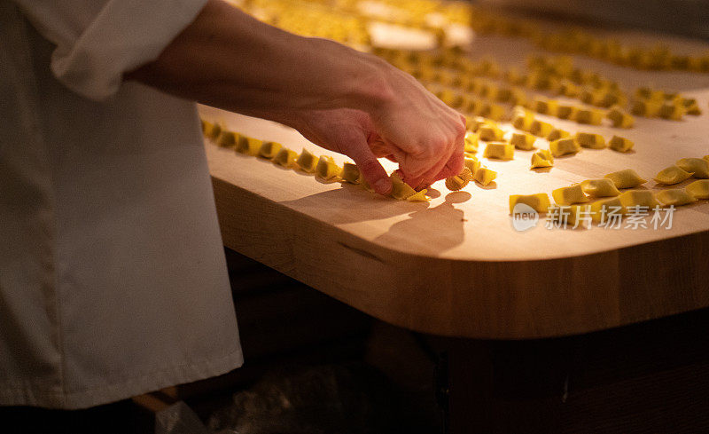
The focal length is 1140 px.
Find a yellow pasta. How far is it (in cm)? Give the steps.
Pixel: (626, 178)
Opposite edges: (603, 177), (646, 181)
Apparent size = sqrt((646 - 603)^2 + (181 - 177)^2) = 43 px
True size ≈ 3.7 cm
Depth = focal length * true size / apparent size = 1140 * 3.7 / 43 = 98.1 cm
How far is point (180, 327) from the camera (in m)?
0.862
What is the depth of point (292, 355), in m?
1.337
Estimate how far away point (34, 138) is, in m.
0.825
